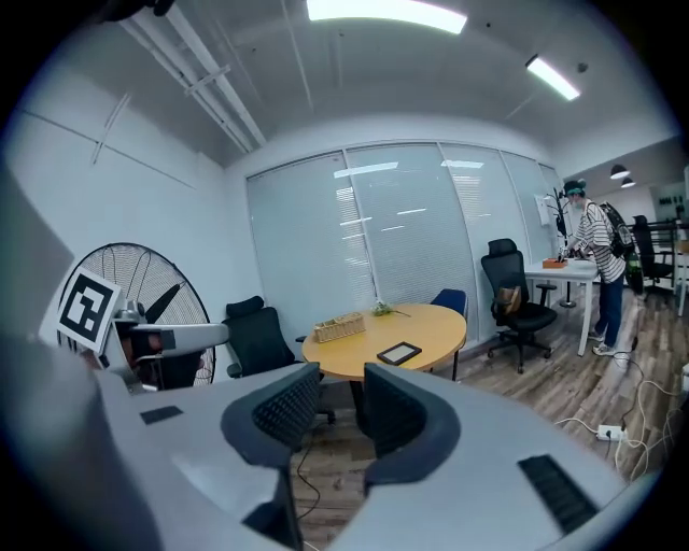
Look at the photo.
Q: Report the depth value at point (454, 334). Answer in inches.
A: Roughly 25.1 in
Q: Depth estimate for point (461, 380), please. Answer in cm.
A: Roughly 107.8 cm
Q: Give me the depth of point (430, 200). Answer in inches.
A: Roughly 55.7 in
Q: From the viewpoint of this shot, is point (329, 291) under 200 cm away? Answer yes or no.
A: Yes
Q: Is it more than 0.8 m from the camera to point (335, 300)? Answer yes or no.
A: Yes
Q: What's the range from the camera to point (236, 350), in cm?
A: Roughly 104.5 cm
